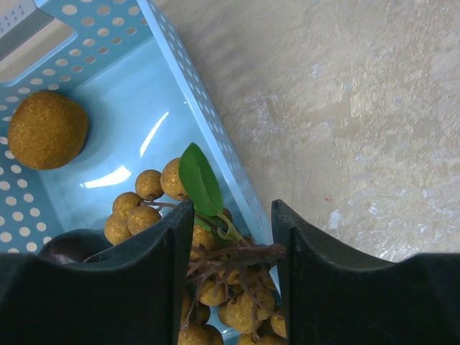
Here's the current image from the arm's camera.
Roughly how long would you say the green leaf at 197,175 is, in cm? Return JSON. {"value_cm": 3.8}
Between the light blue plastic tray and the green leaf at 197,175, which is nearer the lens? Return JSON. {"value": "green leaf"}
